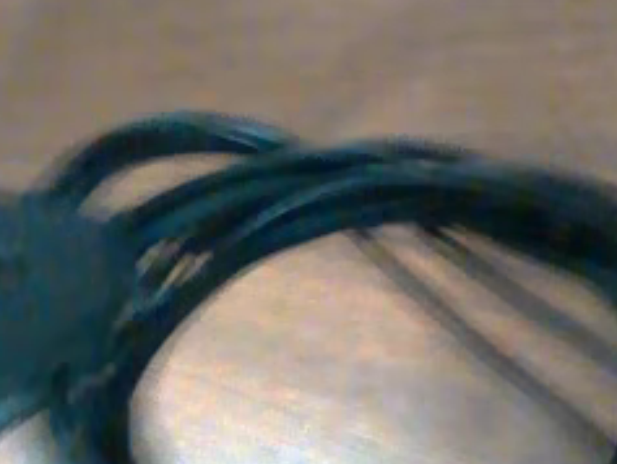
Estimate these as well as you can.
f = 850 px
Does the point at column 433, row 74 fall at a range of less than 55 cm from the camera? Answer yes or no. Yes
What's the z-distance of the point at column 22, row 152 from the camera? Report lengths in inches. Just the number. 21.6
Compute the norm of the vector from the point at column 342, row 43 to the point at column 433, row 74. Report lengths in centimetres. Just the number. 5.7
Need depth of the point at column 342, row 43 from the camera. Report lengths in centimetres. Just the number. 36.8
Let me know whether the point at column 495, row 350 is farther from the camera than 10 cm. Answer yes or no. Yes
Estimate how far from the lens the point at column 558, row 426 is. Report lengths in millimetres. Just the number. 246
